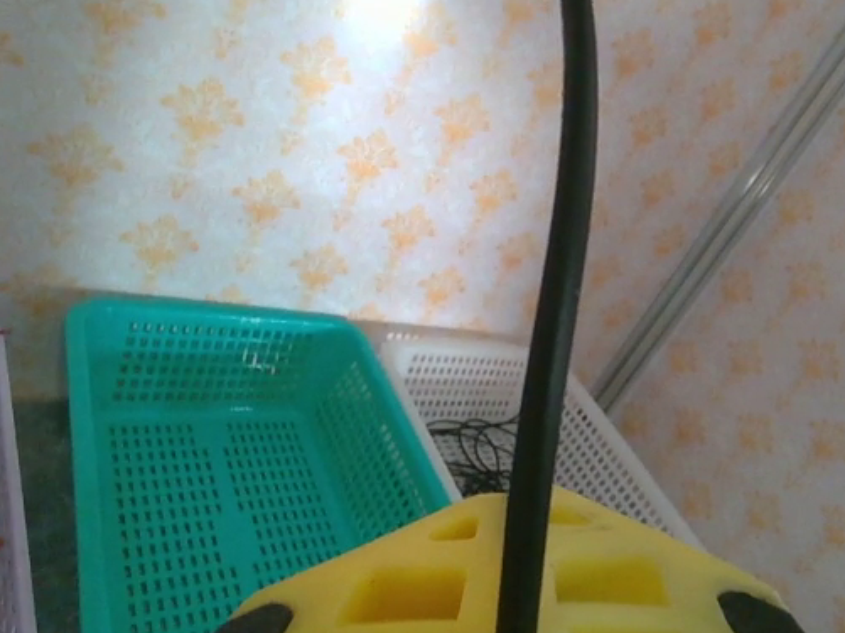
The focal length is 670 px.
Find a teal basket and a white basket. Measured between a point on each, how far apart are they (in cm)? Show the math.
Teal basket: at (247, 443), depth ≈ 62.5 cm
White basket: at (452, 378), depth ≈ 76.5 cm
Difference in the image plane ≈ 18.6 cm
Depth difference = 76.5 - 62.5 = 14.0 cm
Distance = sqrt(difference in the image plane^2 + depth difference^2) = sqrt(18.6^2 + 14.0^2) = 23.3 cm
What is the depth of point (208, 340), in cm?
60.5
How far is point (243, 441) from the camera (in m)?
0.626
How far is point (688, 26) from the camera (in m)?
0.667
